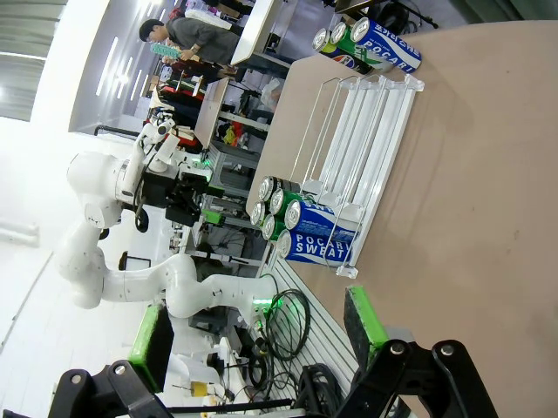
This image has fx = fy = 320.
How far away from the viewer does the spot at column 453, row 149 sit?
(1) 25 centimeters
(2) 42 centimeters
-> 2
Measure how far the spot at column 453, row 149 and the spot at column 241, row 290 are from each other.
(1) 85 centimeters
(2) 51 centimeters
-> 1
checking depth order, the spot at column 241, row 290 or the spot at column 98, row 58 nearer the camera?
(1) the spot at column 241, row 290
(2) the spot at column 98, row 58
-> 1
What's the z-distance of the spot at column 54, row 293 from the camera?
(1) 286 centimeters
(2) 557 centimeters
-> 1
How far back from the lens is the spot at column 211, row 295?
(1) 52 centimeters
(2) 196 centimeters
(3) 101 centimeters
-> 3
